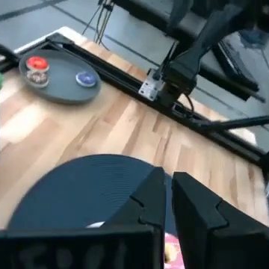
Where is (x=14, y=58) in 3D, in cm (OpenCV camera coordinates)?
(-27.6, -17.7, 57.4)

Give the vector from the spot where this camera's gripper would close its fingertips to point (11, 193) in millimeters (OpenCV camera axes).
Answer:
(-208, 71, 277)

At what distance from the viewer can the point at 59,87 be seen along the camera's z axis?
1.949 ft

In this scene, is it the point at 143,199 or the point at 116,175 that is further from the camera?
the point at 116,175

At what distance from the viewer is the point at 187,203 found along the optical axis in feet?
0.250

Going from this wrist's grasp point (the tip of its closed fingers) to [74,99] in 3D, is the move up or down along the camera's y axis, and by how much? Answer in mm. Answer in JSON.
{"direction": "up", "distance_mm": 100}

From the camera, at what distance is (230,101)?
2881mm

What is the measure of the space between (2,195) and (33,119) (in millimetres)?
177

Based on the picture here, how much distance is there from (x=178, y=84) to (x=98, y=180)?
0.334 metres

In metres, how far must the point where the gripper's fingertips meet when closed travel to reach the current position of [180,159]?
0.501

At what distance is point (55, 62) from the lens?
2.159 feet

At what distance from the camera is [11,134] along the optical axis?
1.509ft

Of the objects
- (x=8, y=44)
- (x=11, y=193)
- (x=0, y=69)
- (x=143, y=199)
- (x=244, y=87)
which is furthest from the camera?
(x=8, y=44)

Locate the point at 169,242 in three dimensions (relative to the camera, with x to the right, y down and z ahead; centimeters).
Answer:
(5.8, 18.1, 39.9)

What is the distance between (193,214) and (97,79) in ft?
2.058

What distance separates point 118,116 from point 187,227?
1.793 feet

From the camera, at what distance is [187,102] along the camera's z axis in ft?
2.504

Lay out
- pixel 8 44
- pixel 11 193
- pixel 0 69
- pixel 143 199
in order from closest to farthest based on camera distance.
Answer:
pixel 143 199
pixel 11 193
pixel 0 69
pixel 8 44

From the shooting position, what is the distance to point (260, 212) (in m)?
0.580

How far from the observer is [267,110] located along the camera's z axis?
3.183 m

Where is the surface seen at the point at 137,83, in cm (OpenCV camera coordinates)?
(1.1, -15.4, 73.5)

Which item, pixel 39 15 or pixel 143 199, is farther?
pixel 39 15

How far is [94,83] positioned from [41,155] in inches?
10.61

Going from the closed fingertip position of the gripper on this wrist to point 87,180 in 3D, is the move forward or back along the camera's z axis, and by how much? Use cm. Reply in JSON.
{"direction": "forward", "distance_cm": 34.2}

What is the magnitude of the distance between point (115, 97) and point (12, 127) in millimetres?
280

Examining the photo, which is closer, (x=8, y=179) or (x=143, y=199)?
(x=143, y=199)

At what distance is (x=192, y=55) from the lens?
1.986 ft
